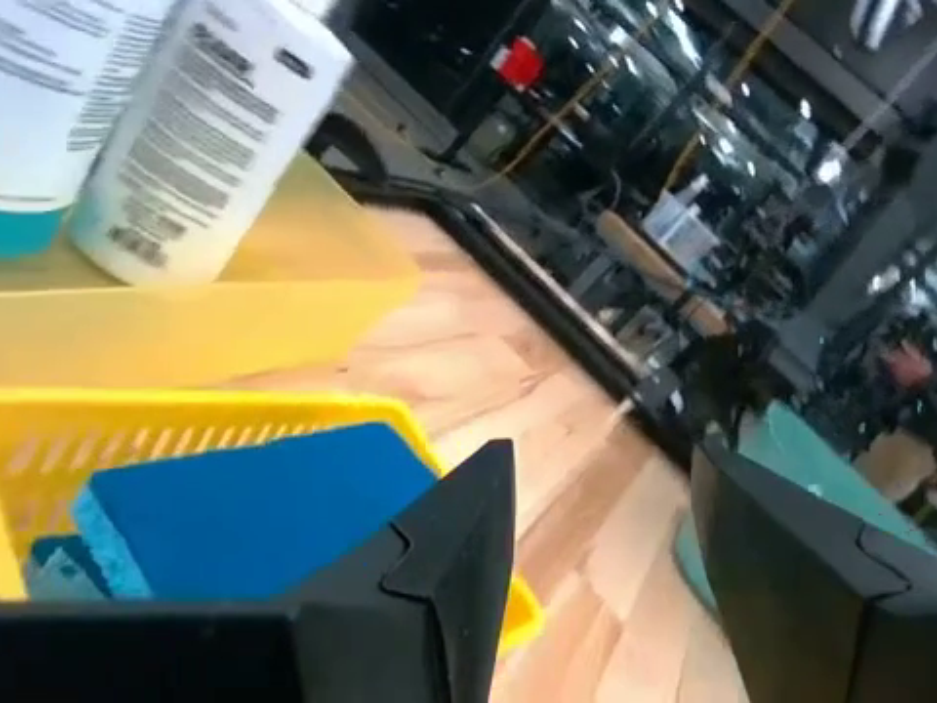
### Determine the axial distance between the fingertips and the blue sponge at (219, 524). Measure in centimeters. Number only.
3.8

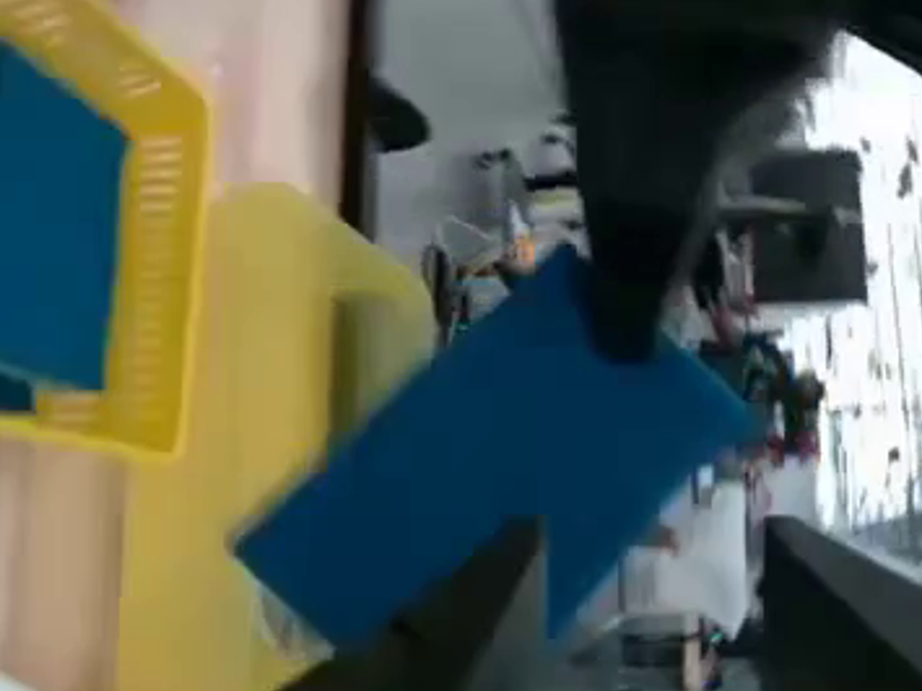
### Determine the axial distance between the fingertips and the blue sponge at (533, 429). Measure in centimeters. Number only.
7.8

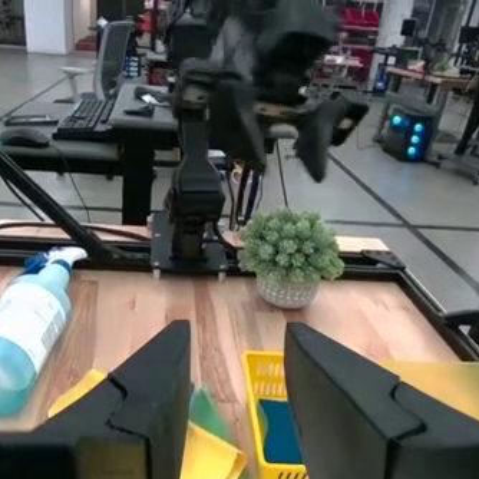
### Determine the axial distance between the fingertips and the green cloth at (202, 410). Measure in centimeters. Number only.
31.5

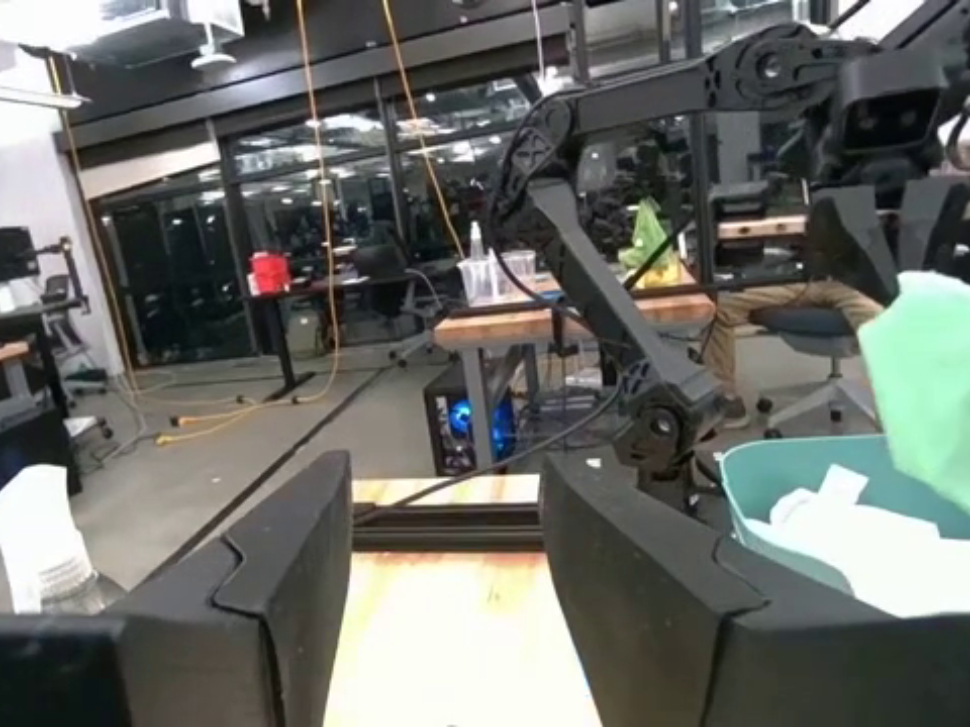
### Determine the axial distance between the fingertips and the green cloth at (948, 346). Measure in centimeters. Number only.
19.8

